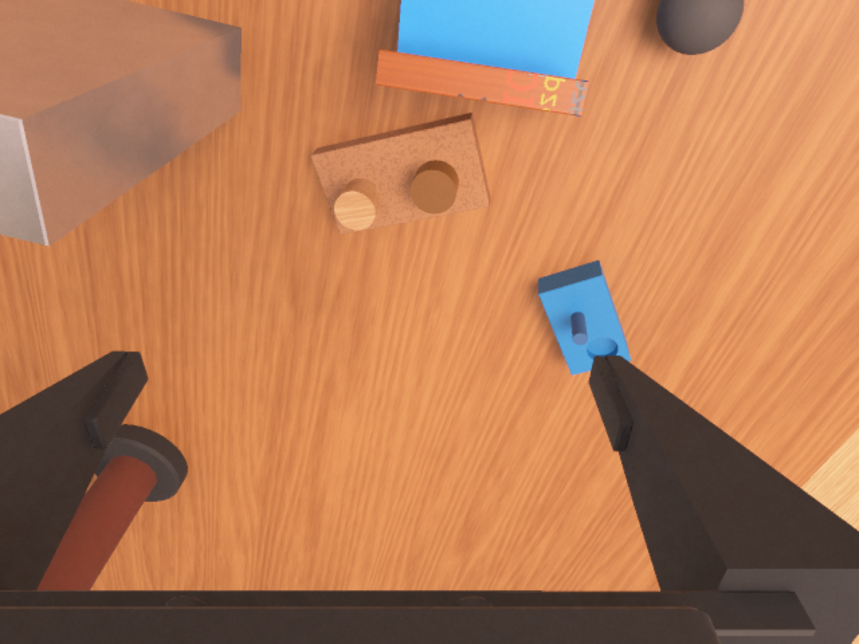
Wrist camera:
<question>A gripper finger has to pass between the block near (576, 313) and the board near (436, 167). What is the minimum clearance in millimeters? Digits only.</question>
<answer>68</answer>
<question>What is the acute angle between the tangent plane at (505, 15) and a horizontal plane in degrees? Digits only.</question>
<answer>0</answer>
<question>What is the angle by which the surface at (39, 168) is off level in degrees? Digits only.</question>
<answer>89</answer>
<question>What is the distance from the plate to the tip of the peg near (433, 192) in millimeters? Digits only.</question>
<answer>17</answer>
